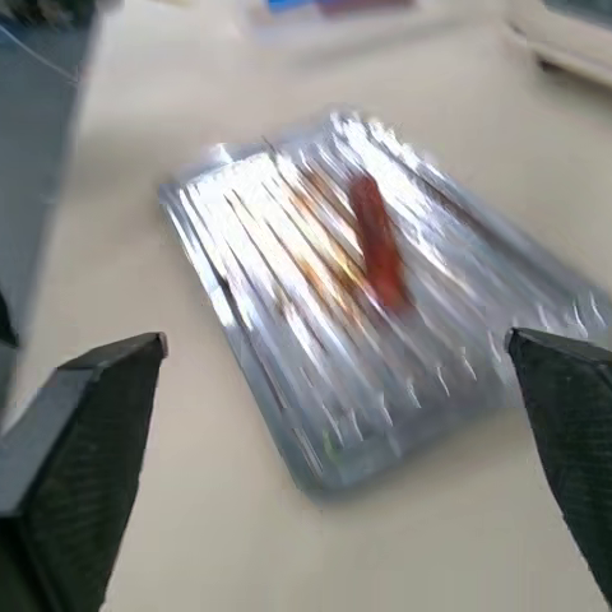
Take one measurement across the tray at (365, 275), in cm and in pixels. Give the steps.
Real span ≈ 14.8 cm
Edge pixels: (231, 343), (493, 211)
Span in the image = √((493 - 231)² + (343 - 211)²) = 293 px
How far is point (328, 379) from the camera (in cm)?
20.4
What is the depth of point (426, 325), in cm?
21.8
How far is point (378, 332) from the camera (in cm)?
22.0
